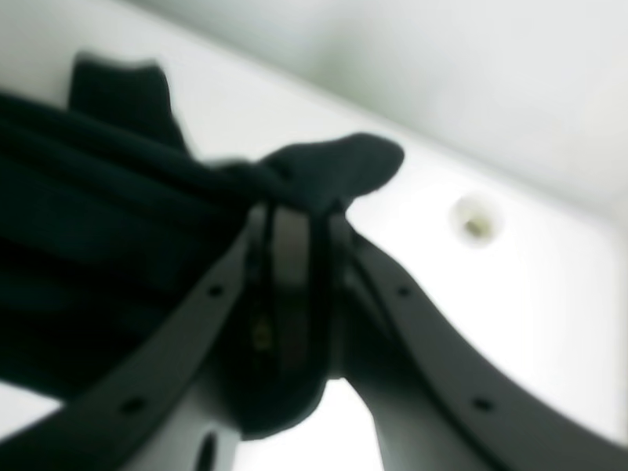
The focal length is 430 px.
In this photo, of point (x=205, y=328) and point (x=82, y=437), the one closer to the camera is point (x=82, y=437).
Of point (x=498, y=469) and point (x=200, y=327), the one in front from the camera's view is point (x=498, y=469).
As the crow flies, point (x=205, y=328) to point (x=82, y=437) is 2.6 cm.
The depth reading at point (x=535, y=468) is 4.6 cm.
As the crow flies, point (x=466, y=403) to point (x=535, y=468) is 1.1 cm.
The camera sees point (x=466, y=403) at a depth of 5.6 cm.
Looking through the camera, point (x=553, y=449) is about 4.9 cm away.
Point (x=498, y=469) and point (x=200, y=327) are 5.0 cm apart.
